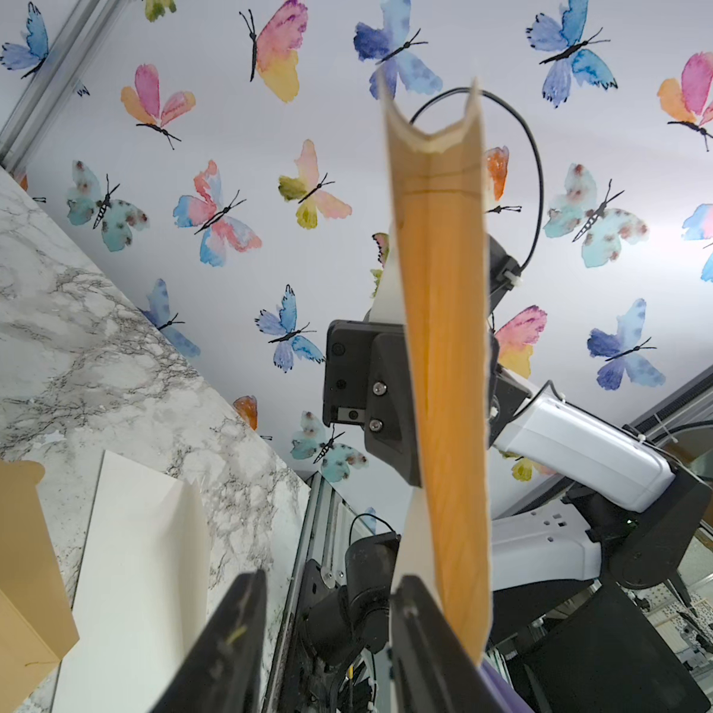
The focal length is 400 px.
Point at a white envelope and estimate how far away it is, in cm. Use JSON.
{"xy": [142, 585], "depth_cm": 37.2}
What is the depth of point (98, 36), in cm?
61.3
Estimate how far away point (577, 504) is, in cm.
38.5
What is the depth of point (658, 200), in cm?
59.1
